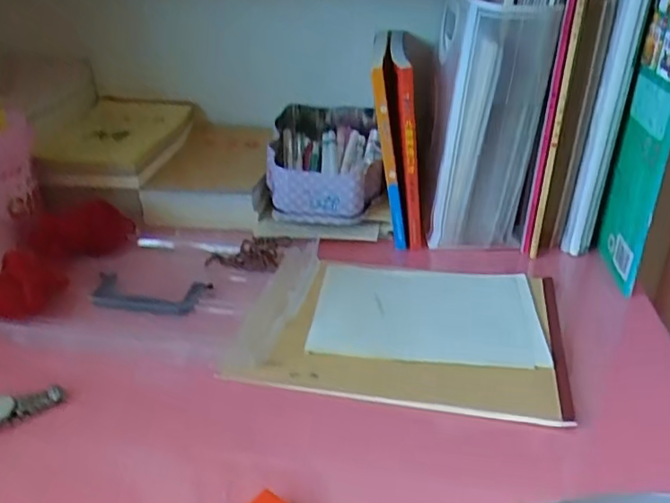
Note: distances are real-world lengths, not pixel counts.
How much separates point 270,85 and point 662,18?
654 mm

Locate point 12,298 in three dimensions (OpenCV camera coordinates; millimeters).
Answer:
(-274, 40, 501)

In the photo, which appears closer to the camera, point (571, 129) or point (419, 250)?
point (571, 129)

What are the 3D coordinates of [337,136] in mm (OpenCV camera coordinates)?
(3, -145, 748)

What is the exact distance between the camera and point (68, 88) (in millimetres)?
798

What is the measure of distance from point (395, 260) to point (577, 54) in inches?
10.15

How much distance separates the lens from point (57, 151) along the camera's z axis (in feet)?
2.486

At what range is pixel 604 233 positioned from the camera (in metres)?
0.572

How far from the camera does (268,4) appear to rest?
76.5 cm

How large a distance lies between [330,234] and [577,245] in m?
0.251

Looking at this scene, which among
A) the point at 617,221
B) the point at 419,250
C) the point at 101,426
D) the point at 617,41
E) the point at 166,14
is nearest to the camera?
the point at 617,41

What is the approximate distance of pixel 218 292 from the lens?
1.767 ft

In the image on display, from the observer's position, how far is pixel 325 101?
3.230 feet

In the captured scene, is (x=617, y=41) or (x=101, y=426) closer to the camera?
(x=617, y=41)

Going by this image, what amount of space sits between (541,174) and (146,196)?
1.384ft

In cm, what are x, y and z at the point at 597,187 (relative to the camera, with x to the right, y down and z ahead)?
(25.1, -6.1, 56.5)

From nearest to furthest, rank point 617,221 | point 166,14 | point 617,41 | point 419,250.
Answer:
point 617,41 < point 617,221 < point 419,250 < point 166,14

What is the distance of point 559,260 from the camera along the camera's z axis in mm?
599

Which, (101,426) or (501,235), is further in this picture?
(101,426)

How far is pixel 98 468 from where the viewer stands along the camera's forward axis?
0.774 metres

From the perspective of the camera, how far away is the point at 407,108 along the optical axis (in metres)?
0.553

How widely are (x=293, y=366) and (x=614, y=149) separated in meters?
0.352

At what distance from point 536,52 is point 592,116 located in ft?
0.314
